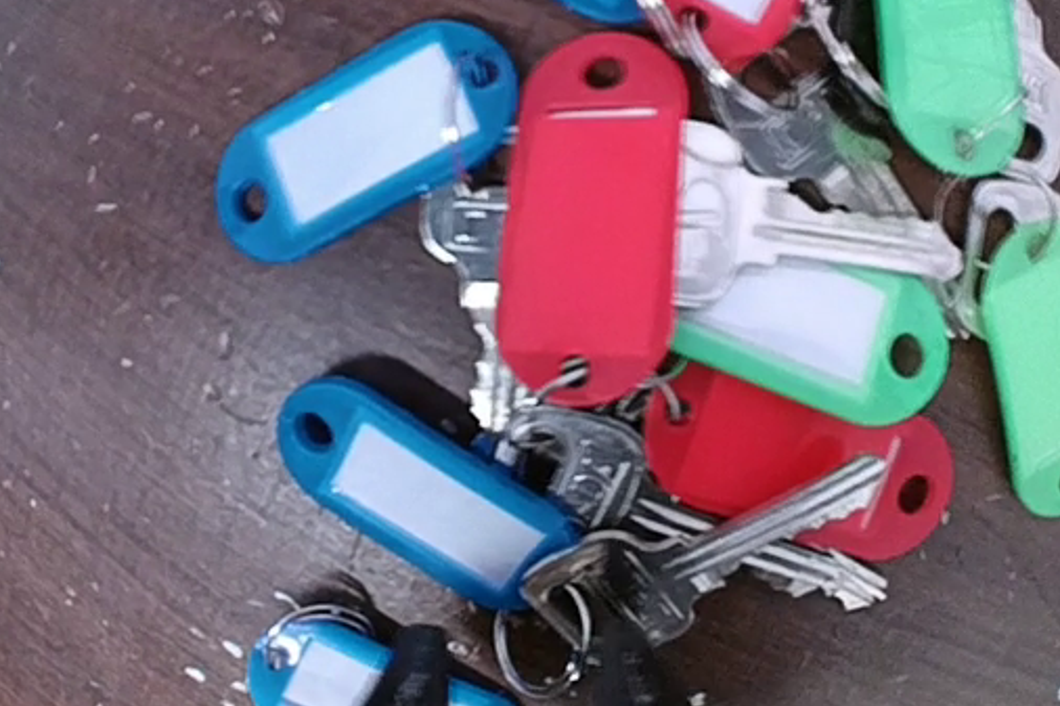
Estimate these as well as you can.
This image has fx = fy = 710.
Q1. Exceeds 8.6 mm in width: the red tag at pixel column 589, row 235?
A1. Yep

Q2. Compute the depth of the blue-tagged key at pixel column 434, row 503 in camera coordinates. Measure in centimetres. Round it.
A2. 10 cm

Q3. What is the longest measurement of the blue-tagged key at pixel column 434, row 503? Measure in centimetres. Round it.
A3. 4 cm

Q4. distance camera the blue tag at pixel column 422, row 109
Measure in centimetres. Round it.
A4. 9 cm

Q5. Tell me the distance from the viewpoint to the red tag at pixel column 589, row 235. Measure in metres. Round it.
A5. 0.08 m

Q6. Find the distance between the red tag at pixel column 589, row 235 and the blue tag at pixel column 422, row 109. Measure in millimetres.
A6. 29 mm

